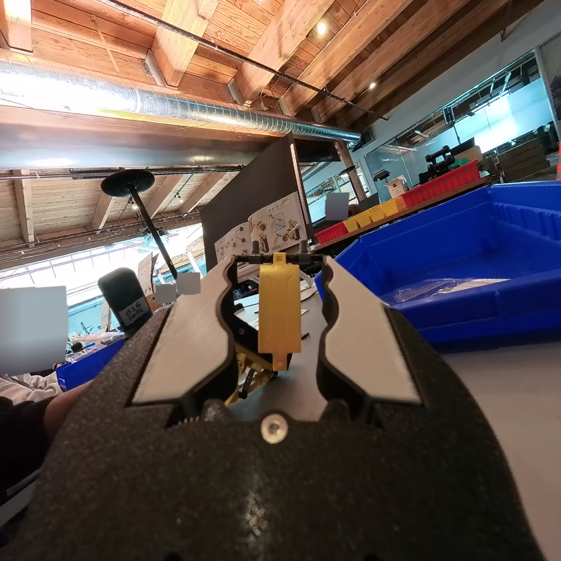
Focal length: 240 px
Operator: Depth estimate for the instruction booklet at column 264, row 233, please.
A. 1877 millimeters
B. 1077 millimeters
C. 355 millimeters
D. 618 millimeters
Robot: D.
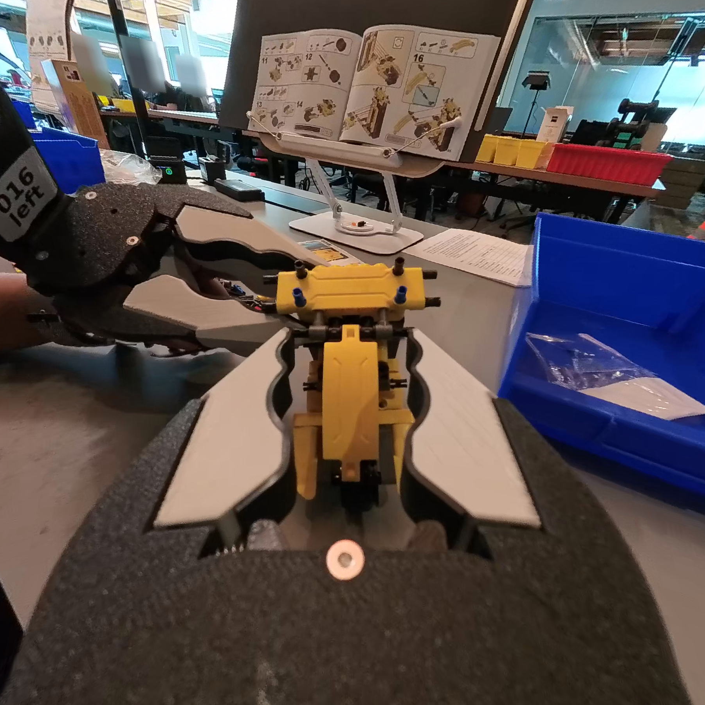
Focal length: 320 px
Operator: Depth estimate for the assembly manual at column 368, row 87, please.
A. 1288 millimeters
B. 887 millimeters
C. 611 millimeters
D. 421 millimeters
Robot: D.
